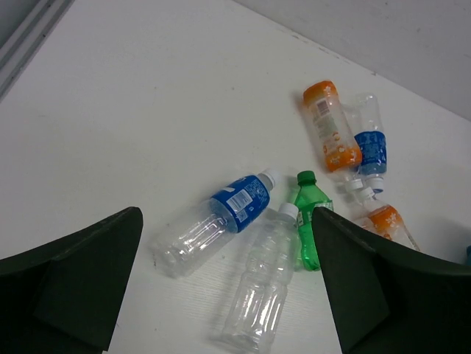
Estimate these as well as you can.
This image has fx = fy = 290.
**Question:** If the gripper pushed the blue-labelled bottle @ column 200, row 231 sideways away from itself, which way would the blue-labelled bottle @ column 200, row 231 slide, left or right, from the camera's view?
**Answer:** left

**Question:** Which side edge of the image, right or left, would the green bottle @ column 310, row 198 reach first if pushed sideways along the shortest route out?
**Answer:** right

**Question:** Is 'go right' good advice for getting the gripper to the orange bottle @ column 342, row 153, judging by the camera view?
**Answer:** yes

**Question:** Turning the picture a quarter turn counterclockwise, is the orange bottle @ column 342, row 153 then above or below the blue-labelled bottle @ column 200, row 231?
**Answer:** above

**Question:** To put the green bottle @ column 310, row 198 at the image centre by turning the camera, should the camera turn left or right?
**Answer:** right

